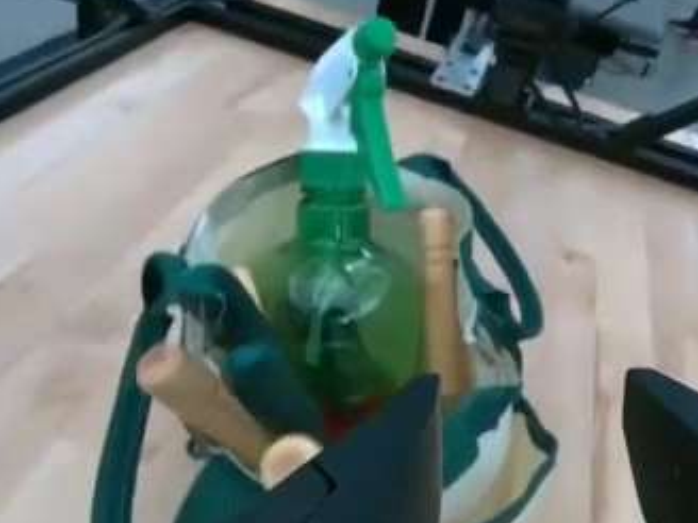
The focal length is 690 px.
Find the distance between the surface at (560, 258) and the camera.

approx. 57.3 cm

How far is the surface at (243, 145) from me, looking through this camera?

approx. 62.2 cm

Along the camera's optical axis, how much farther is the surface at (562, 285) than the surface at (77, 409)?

approx. 15.8 cm

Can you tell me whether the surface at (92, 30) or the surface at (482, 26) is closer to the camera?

the surface at (92, 30)

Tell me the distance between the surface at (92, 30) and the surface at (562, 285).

approx. 54.3 cm

